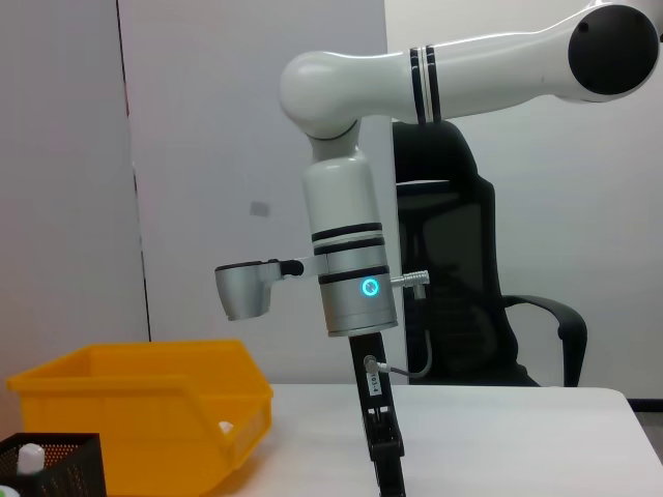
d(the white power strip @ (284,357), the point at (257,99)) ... not in this picture
